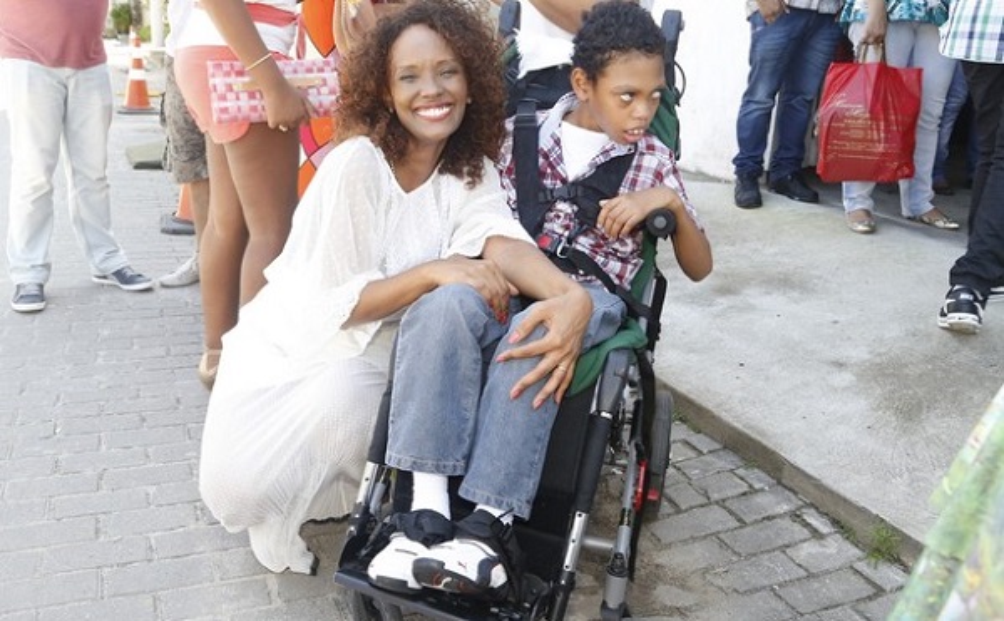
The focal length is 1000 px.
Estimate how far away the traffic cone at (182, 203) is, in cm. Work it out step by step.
Opposite edges: (183, 184), (183, 220)
True size ≈ 23.5 cm
Size in the image = 220 - 184 = 36 px
Depth = focal length * true size / size in the image = 1000 * 23.5 / 36 = 652.8 cm
